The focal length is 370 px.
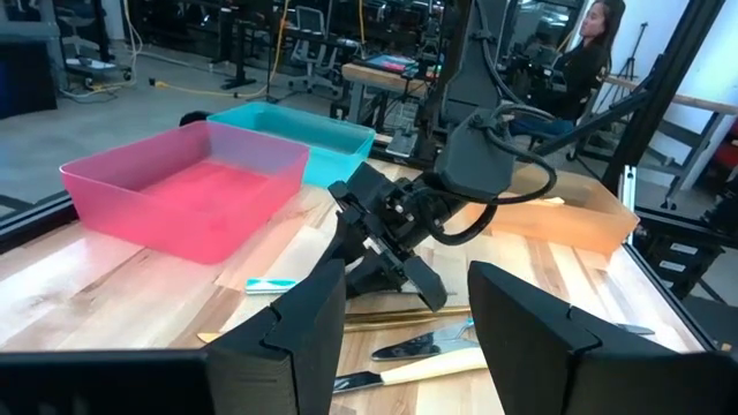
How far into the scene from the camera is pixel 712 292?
2290mm

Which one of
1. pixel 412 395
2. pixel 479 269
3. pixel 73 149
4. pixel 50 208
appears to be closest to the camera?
pixel 479 269

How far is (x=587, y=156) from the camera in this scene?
4144 mm

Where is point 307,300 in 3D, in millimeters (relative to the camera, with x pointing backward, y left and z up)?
(-78, 14, -19)

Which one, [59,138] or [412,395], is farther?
[59,138]

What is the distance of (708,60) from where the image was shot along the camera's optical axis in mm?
3072

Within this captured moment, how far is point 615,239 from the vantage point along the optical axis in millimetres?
557

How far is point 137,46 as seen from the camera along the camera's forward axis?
4.498 m

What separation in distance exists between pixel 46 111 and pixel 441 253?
346.1 centimetres

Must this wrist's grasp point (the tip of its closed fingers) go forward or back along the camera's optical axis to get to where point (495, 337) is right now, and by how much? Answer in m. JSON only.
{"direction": "back", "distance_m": 0.022}

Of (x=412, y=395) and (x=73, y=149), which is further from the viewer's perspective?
(x=73, y=149)

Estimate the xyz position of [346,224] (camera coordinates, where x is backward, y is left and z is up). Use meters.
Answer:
(-0.383, 0.027, -0.014)

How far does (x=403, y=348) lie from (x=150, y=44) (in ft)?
18.557

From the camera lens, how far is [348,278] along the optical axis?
362 mm

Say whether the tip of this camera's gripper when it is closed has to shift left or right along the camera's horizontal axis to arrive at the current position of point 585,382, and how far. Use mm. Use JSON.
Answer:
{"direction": "right", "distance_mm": 22}

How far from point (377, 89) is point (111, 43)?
3.583m

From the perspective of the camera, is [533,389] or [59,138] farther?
[59,138]

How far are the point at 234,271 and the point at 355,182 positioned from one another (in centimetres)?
15.8

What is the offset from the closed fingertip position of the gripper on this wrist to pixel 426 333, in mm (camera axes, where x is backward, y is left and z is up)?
(-245, -40, -98)

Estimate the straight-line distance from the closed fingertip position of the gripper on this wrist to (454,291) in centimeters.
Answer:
33.3

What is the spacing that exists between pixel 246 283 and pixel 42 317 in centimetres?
15.6

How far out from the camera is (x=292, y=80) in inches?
172.02

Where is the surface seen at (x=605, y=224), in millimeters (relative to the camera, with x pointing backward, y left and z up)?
(-547, -344, -20)

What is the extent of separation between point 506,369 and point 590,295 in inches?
18.21

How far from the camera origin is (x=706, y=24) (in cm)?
57.1

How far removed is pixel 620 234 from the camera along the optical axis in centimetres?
55.2

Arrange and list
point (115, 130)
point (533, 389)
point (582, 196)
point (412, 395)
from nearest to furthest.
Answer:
point (533, 389) < point (412, 395) < point (582, 196) < point (115, 130)
